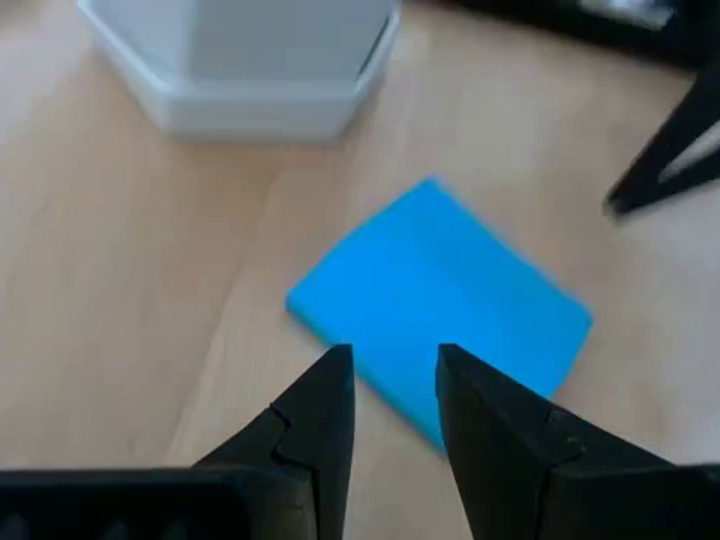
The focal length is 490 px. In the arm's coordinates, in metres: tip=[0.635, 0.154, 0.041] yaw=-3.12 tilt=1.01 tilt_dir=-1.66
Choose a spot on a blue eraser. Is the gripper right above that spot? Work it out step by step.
Blue eraser: at (420, 284)
Spot straight below the gripper: (365, 408)
Offset right in the image: about 0.017 m
Offset up in the image: about 0.039 m
Image right, in the arm's axes = (cos(yaw), sin(yaw)) = (cos(-3.12), sin(-3.12)) = (-1.000, -0.022)
Image up, in the arm's axes = (-sin(yaw), cos(yaw)) = (0.022, -1.000)
Move = offset right * image right + offset up * image up = 0.017 * (-1.000, -0.022) + 0.039 * (0.022, -1.000) = (-0.016, -0.039) m
New position = tip + move = (0.635, 0.154) + (-0.016, -0.039) = (0.619, 0.115) m
Distance to move = sqrt((-0.016)^2 + (-0.039)^2) = 0.042 m
Lined up (within 0.02 m)? 0.042 >= 0.02, so no
